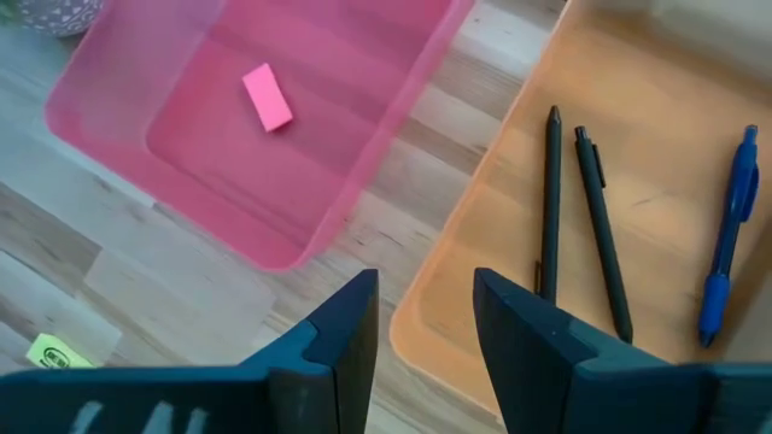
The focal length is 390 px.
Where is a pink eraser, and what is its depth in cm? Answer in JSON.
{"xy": [269, 101], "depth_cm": 28.3}
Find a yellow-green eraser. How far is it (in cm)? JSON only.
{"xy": [50, 353], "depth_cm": 29.0}
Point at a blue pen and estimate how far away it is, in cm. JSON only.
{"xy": [743, 180], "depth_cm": 24.4}
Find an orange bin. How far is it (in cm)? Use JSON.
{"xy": [666, 104], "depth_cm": 26.2}
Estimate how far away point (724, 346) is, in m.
0.24
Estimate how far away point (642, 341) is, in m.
0.25
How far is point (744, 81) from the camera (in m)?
0.25
